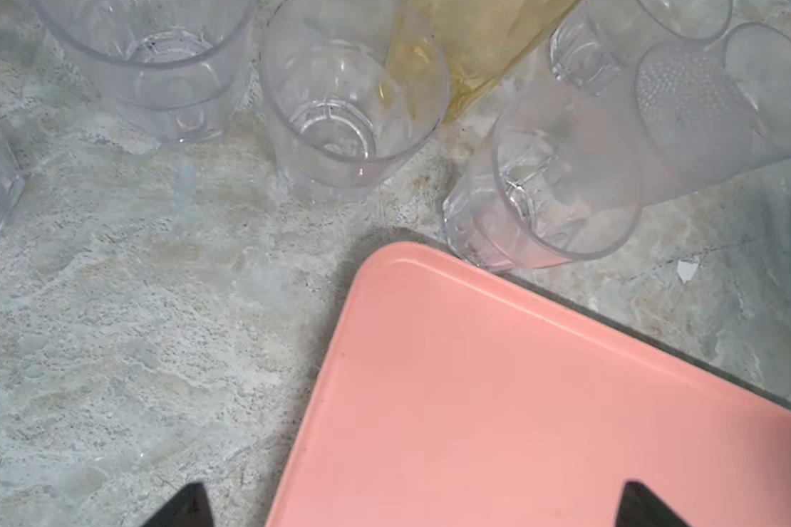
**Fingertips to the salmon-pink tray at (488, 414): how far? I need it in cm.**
Approx. 19.5 centimetres

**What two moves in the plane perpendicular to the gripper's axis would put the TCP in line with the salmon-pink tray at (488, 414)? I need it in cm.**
Right 4.3 centimetres, down 13.0 centimetres

